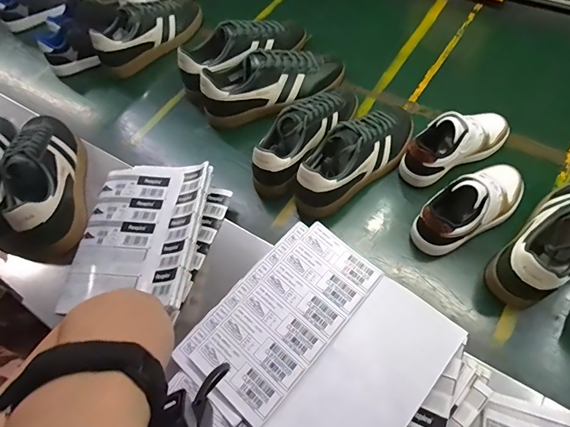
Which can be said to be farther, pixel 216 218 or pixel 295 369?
pixel 216 218

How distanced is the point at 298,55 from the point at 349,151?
254 mm

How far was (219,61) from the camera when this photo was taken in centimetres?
71.1

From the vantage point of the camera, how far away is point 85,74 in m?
0.836

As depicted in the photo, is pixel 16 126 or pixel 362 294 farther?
pixel 16 126

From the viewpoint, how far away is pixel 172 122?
727 millimetres

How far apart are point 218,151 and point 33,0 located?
667mm

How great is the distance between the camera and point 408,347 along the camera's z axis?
456 mm

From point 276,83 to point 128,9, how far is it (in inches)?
14.80

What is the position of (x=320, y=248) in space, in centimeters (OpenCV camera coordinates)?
(5.0, 5.0, 52.5)

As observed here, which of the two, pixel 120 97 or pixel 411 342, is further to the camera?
pixel 120 97

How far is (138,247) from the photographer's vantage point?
54.9cm

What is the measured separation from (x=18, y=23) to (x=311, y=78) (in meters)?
0.773

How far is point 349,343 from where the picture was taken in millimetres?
468

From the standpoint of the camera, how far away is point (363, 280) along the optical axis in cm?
50.3

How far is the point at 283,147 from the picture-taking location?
0.621 metres

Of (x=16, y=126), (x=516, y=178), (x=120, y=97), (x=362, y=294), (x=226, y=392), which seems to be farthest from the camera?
(x=120, y=97)

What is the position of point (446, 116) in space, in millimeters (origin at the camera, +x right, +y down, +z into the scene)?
(249, -150, 572)

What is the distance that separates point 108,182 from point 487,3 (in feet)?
2.805

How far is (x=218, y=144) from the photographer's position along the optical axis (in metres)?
0.722

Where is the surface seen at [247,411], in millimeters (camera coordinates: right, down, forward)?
(-43, 229, 428)

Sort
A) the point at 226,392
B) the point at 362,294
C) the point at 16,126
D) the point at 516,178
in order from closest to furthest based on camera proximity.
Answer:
the point at 226,392 < the point at 362,294 < the point at 516,178 < the point at 16,126

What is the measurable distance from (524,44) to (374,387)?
2.420ft
